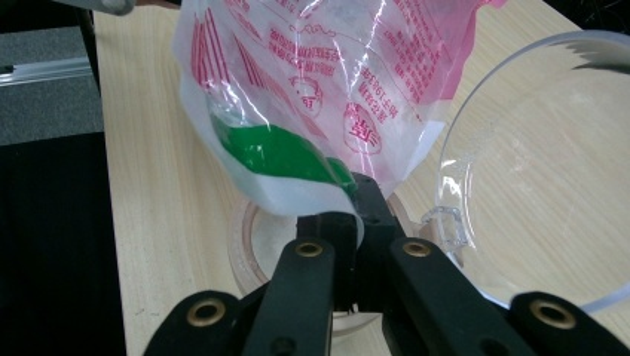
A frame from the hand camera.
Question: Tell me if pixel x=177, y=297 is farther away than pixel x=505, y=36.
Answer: no

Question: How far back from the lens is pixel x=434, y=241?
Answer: 132 millimeters

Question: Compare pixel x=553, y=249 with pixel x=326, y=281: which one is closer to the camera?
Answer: pixel x=326, y=281

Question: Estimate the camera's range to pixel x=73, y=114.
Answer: 1067 millimeters

